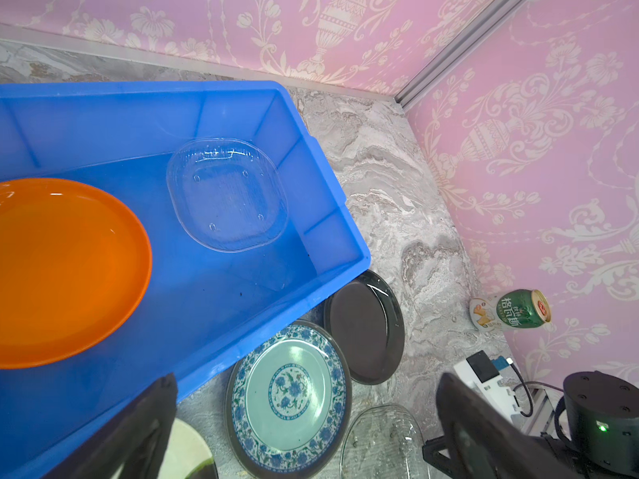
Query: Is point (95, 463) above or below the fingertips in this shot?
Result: In the shot, point (95, 463) is below the fingertips.
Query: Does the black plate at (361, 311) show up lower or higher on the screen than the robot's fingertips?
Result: The black plate at (361, 311) is higher in the photo.
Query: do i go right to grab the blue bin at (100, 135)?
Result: No
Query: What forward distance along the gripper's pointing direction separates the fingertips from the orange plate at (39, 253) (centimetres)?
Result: Roughly 13.9 centimetres.
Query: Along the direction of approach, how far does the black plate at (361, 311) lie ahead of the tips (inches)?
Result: Approx. 9.9 inches.
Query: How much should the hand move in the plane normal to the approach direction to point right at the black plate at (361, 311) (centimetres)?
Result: Go 8.6 centimetres right and 19.0 centimetres down.
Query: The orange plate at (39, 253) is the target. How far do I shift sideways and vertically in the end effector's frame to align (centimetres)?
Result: Shift 22.5 centimetres left and 2.8 centimetres down.
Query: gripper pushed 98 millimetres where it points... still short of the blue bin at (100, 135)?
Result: Yes
